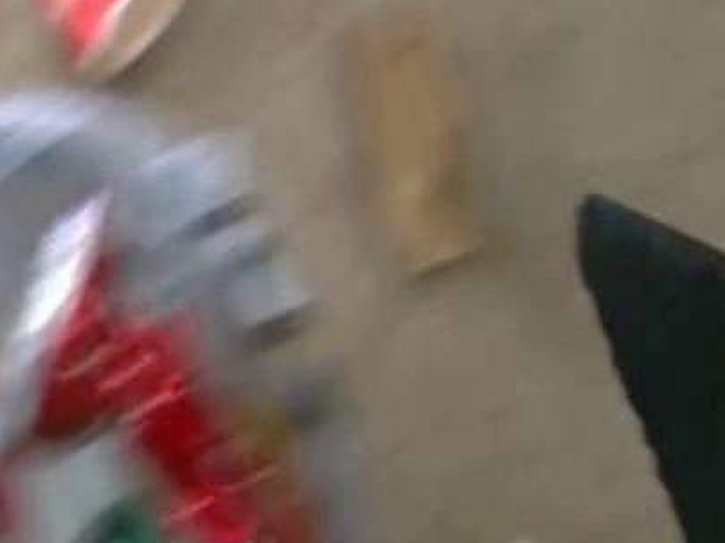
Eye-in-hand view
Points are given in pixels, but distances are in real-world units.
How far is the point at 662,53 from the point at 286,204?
Roughly 30.3 cm.
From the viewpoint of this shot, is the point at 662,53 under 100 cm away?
Yes.
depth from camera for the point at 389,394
Roughly 58.1 cm.
